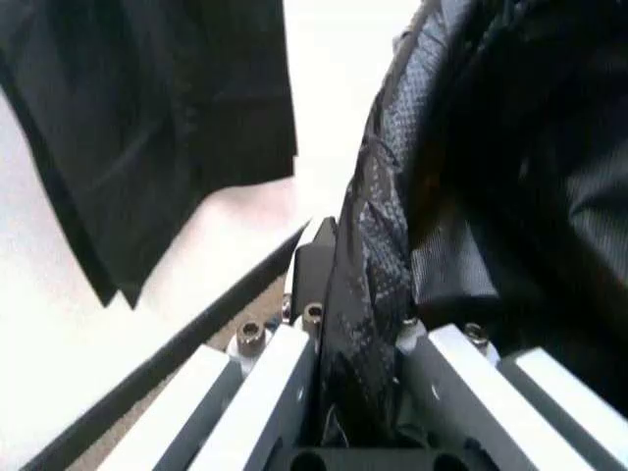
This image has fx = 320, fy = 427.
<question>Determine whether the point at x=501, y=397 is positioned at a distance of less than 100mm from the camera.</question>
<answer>yes</answer>
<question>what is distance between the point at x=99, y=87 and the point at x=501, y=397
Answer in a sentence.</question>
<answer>From the point at x=99, y=87 to the point at x=501, y=397 it is 335mm.</answer>
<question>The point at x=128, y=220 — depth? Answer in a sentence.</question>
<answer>Judging by eye, the point at x=128, y=220 is 338mm from the camera.</answer>
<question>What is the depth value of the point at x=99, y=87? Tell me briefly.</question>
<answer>The point at x=99, y=87 sits 278mm from the camera.</answer>
